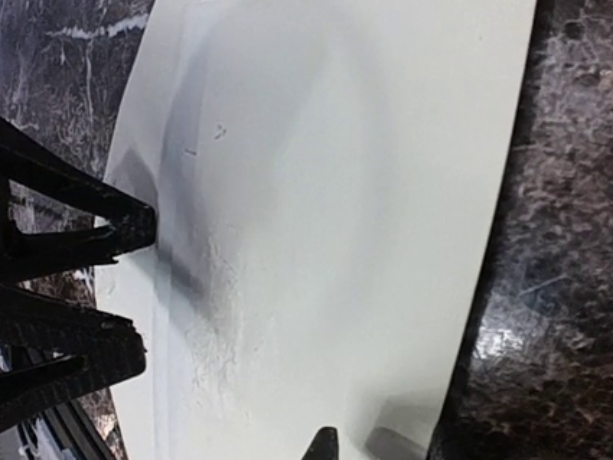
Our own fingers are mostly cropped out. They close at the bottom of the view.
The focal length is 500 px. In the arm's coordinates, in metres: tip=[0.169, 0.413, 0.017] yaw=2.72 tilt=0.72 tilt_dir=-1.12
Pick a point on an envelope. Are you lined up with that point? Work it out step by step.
Envelope: at (338, 137)
Spot straight below the gripper: (401, 434)
Error right in the image ≈ -0.016 m
Error up in the image ≈ 0.065 m
Image right, in the arm's axes = (cos(yaw), sin(yaw)) = (cos(2.72), sin(2.72)) = (-0.912, 0.409)
Image up, in the arm's axes = (-sin(yaw), cos(yaw)) = (-0.409, -0.912)
Move = error right · image right + error up · image up = -0.016 · (-0.912, 0.409) + 0.065 · (-0.409, -0.912) = (-0.012, -0.066) m
Goal = tip + move = (0.169, 0.413) + (-0.012, -0.066) = (0.157, 0.347) m
Length of the move = √((-0.012)² + (-0.066)²) = 0.067 m
Lined up (within 0.02 m)? 0.067 ≥ 0.02, so no
